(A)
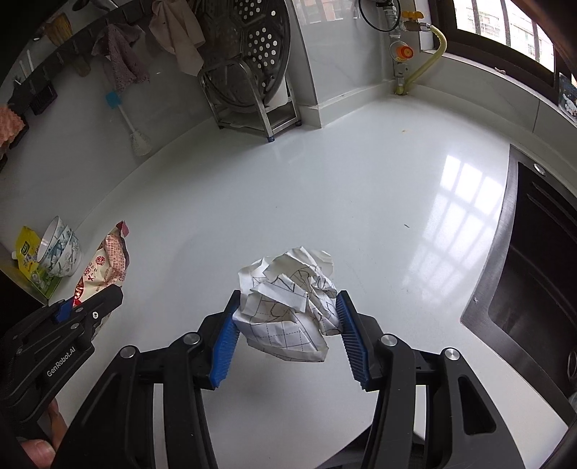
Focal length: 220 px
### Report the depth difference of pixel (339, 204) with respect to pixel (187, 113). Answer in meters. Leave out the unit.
-0.172

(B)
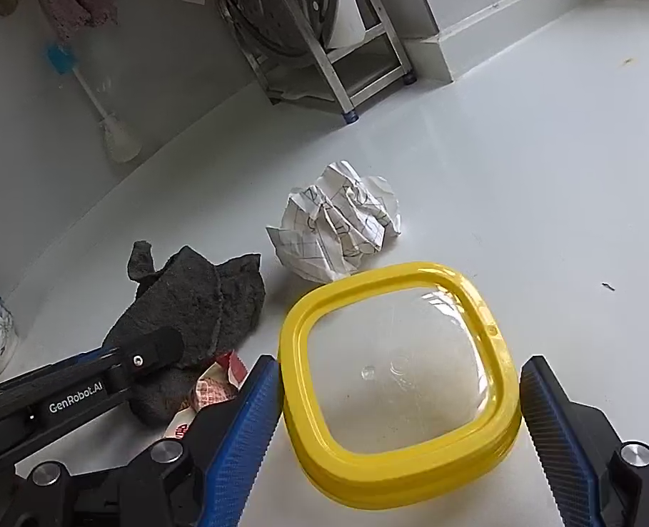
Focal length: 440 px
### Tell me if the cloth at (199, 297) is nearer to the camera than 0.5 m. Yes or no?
yes

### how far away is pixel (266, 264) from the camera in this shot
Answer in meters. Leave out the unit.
0.275

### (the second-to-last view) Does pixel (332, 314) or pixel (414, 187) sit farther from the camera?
pixel (414, 187)

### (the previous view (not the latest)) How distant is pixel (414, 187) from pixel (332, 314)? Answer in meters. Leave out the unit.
0.216

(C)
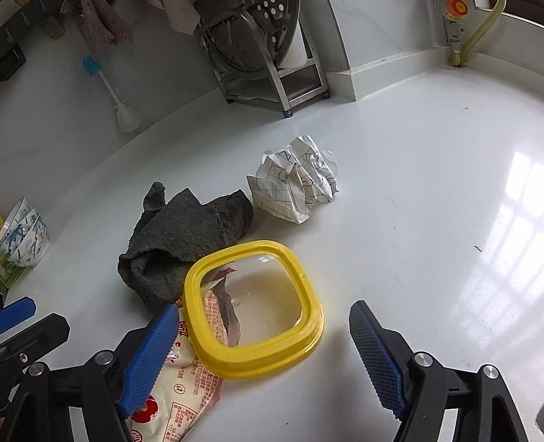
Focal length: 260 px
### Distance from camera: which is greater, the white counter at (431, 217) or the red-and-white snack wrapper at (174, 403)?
white counter

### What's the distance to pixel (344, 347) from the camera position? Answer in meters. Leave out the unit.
0.114

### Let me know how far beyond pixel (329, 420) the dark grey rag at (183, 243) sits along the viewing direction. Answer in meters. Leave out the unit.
0.072

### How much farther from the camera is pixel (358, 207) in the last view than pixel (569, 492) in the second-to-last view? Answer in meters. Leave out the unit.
0.109

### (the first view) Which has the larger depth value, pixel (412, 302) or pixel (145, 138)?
pixel (145, 138)

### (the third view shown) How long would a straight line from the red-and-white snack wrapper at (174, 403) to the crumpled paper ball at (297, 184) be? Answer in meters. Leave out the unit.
0.143

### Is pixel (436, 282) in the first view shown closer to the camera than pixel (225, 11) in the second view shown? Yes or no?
yes

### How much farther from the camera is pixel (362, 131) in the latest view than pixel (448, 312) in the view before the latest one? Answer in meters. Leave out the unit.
0.127

